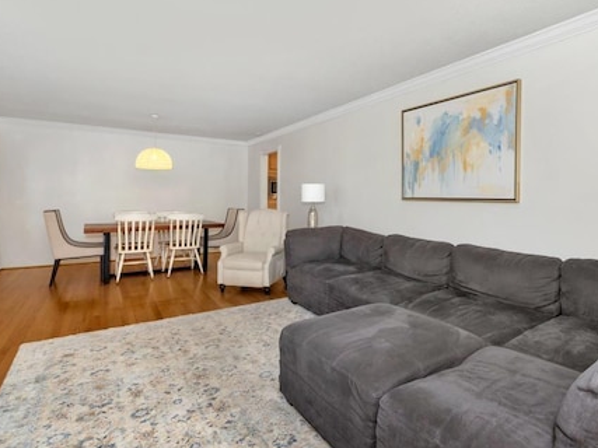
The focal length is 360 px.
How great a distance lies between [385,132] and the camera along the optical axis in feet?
13.1

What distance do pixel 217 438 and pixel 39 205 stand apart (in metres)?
6.20

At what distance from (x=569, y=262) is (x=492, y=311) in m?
0.61

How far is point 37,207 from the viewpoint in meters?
6.49

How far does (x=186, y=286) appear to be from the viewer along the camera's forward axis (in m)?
5.00

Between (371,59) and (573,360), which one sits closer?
(573,360)

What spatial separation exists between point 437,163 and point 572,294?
63.0 inches

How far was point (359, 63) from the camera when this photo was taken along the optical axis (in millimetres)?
3146

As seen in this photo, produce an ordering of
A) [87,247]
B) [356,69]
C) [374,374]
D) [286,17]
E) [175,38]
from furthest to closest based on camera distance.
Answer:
[87,247], [356,69], [175,38], [286,17], [374,374]

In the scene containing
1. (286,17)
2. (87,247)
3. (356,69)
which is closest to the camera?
(286,17)

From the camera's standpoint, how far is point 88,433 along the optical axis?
1988mm

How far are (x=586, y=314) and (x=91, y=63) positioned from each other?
442 cm

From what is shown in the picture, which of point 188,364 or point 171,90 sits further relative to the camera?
point 171,90

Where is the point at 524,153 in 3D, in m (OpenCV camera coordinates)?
(1.77, -0.55, 2.58)

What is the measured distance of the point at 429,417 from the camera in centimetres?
124

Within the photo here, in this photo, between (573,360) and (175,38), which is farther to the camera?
(175,38)

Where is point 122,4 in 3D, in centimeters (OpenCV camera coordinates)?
(-110, -139, 230)

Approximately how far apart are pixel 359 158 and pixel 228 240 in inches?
175

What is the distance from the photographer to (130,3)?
89.8 inches

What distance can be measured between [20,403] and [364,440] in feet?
6.56

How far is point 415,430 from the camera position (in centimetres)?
126

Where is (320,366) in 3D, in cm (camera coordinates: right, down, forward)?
(12, 68, 178)

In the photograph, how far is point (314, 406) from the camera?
183 centimetres
